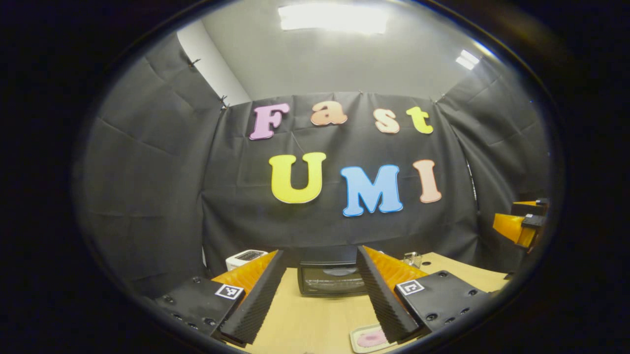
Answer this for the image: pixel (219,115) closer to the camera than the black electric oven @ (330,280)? No.
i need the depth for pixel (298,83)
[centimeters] 208.1 cm.
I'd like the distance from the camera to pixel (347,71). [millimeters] 1774 mm.
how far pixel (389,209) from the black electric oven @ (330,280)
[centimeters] 57.0 cm.
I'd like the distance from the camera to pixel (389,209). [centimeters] 83.6 cm.
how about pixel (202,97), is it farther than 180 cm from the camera No.
